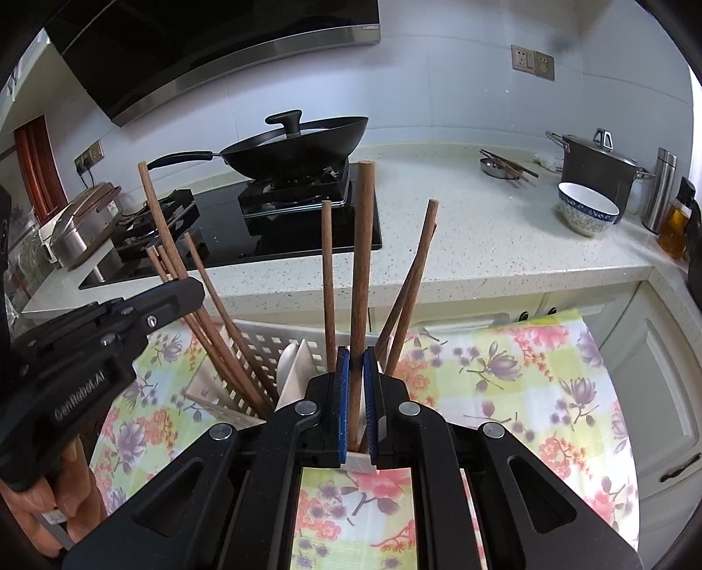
[request] which one closer to camera, the desk at (483, 246) or pixel (348, 365)?
A. the desk at (483, 246) B. pixel (348, 365)
[reply] B. pixel (348, 365)
[request] which one closer to camera, pixel (574, 293) or pixel (375, 67)?
A. pixel (574, 293) B. pixel (375, 67)
[reply] A. pixel (574, 293)
[request] which one closer to camera, pixel (253, 260) or pixel (189, 190)?
A. pixel (253, 260) B. pixel (189, 190)
[reply] A. pixel (253, 260)
[request] the camera and pixel (539, 165) more than 33 centimetres apart?
A. No B. Yes
[reply] B. Yes
[request] what's the real distance pixel (189, 190) to the desk at (483, 246)
A. 75.8 centimetres B. 153.3 centimetres
[reply] A. 75.8 centimetres
[request] In this picture, how far from the camera is pixel (205, 210)?
A. 33.6 centimetres B. 61.8 centimetres C. 113.5 centimetres
[reply] B. 61.8 centimetres
[request] If you stretched a string from pixel (348, 365) straight to pixel (253, 260), how long would it be?
A. 20.3 centimetres B. 33.3 centimetres
[reply] B. 33.3 centimetres
